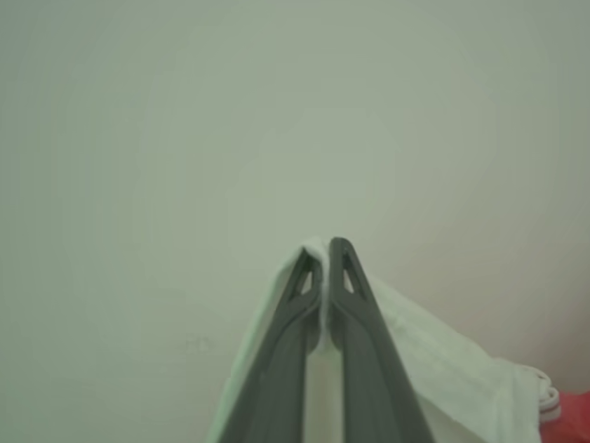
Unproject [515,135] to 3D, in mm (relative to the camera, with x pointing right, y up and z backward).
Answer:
(164, 64, -240)

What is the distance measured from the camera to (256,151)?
0.671ft

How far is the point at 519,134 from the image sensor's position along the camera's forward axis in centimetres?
24.1

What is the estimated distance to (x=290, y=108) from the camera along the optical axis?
8.17 inches

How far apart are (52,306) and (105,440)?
83 mm

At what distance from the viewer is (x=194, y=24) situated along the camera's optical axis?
19.7 cm

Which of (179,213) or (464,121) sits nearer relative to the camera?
(179,213)

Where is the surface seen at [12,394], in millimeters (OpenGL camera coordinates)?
(-151, -93, -189)

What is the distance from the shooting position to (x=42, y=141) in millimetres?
184

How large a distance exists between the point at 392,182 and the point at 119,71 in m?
0.172

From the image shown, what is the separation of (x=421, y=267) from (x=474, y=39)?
167mm

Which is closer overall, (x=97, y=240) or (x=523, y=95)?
(x=97, y=240)

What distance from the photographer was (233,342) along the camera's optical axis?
0.683ft

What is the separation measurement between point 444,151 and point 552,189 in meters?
0.100

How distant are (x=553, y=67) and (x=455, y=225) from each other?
0.153m

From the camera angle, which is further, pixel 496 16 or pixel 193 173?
pixel 496 16

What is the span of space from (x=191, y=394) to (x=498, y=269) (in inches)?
8.71

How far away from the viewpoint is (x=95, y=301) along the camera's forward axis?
193 mm

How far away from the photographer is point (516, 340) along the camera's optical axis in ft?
0.813

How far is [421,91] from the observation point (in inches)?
8.86

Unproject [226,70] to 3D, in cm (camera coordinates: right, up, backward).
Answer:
(-3.9, 8.7, -20.0)
